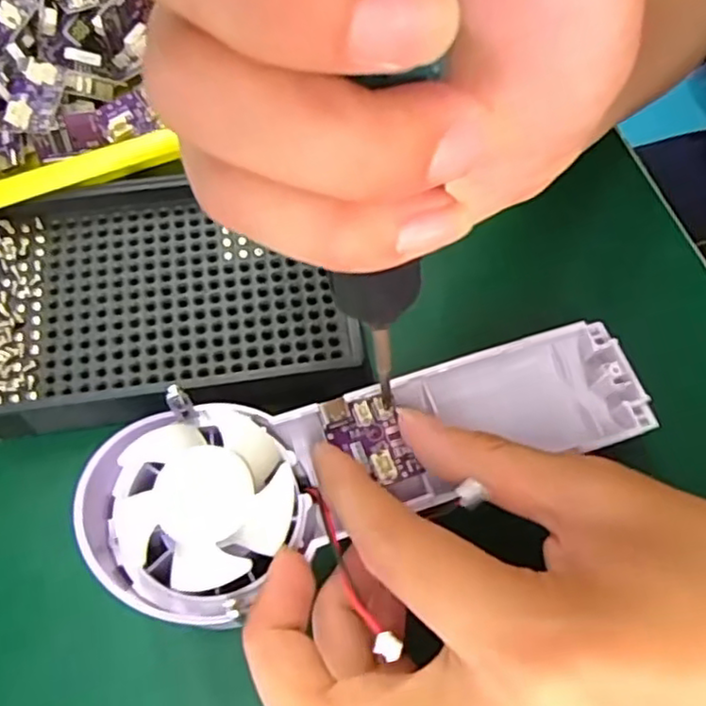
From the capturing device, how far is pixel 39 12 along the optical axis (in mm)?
273

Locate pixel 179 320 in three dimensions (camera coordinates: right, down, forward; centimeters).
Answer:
(-6.3, -1.2, 24.1)

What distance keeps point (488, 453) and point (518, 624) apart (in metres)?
0.06

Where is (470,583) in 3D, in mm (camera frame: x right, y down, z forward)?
(26, 51, 147)

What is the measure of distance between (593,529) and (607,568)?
1.4 cm

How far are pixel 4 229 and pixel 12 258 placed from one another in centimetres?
1.4

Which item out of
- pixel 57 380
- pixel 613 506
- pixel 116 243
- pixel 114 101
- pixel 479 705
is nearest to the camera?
pixel 479 705

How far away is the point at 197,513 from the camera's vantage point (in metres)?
0.18

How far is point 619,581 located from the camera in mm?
143

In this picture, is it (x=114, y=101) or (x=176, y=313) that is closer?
(x=176, y=313)

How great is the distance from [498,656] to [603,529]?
42mm

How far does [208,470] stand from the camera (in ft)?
0.60

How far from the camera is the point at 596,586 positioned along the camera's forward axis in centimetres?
14.2

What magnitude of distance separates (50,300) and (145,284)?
0.04 metres

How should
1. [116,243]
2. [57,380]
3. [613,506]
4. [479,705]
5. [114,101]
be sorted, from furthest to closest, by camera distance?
[114,101] → [116,243] → [57,380] → [613,506] → [479,705]

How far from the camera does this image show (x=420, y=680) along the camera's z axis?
0.15 meters

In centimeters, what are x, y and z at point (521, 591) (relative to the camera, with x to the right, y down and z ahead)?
(3.6, 5.2, 14.3)

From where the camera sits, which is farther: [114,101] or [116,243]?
[114,101]

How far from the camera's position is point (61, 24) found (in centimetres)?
28.2

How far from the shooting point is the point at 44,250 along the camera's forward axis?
9.99 inches

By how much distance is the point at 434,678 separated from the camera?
0.492 feet

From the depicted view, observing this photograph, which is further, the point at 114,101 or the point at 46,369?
the point at 114,101
